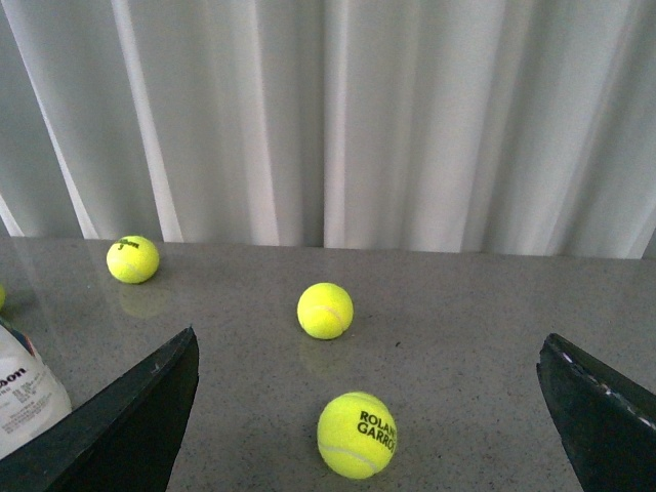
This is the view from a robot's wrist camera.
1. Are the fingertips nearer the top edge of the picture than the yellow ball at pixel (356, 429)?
Yes.
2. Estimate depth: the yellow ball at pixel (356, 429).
31.5 cm.
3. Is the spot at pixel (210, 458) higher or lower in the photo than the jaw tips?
Lower.
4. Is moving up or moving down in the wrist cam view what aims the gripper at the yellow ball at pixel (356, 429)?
Down.
